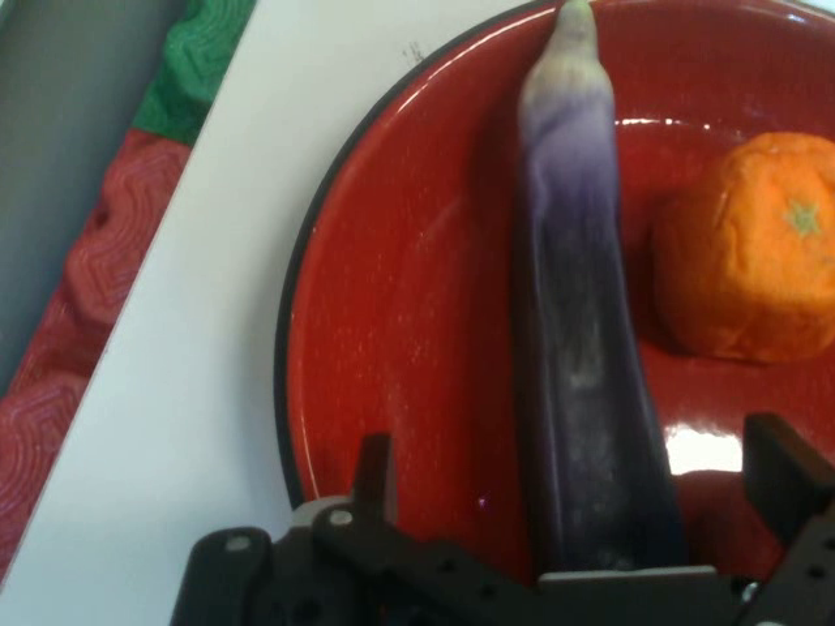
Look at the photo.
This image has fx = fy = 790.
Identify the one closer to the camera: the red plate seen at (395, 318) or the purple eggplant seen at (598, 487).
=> The purple eggplant.
